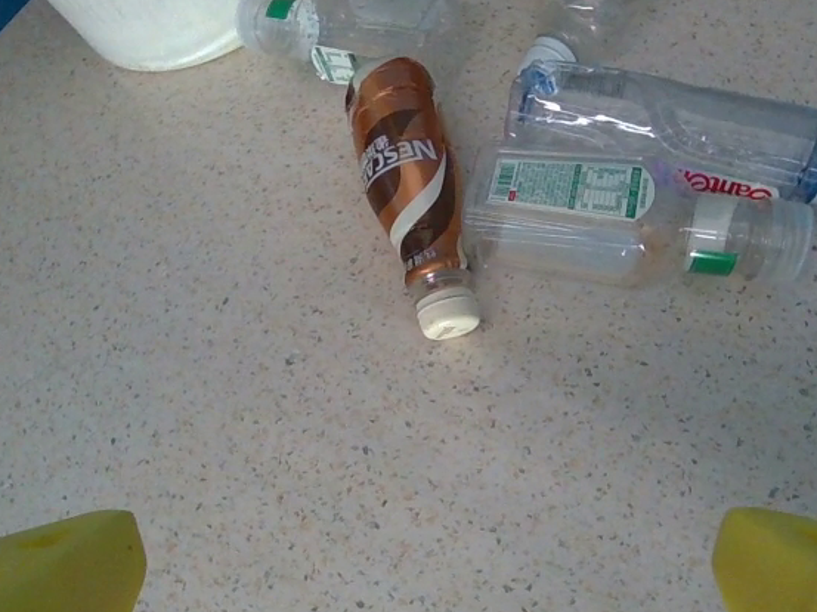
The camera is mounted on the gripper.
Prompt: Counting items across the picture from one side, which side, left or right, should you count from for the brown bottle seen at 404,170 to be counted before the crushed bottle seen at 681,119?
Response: Left

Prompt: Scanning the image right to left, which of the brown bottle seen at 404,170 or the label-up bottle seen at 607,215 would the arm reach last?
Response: The brown bottle

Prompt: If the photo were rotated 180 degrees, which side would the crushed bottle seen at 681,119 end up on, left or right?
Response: Left

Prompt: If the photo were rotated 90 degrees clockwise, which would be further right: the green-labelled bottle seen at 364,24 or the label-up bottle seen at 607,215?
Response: The green-labelled bottle

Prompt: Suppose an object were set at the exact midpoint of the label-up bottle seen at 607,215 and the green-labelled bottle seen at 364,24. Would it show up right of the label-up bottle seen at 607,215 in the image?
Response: No

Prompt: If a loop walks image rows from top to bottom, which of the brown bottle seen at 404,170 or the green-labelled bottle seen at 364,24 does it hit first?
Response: The green-labelled bottle

